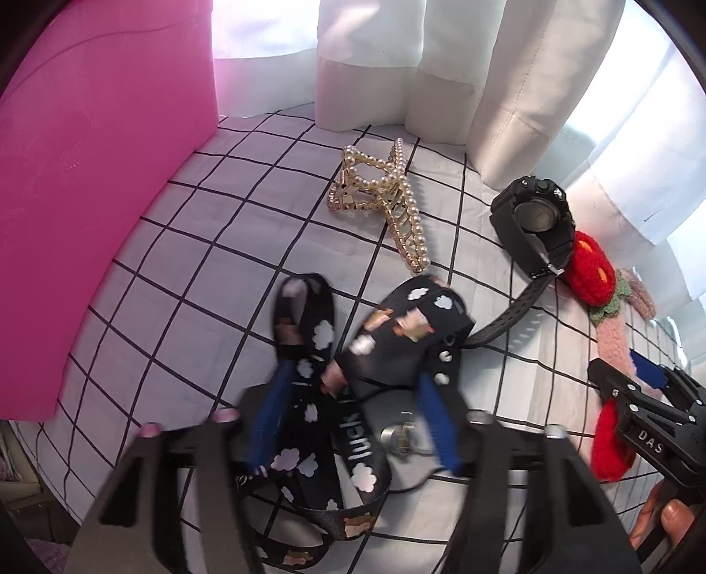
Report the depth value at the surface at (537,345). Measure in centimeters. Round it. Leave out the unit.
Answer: 14
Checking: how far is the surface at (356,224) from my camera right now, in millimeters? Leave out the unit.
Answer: 163
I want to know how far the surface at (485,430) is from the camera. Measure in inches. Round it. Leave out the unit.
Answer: 3
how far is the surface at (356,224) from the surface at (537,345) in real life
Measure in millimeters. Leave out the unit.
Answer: 141
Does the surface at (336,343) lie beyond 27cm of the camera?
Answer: No.
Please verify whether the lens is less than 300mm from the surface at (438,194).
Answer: Yes.
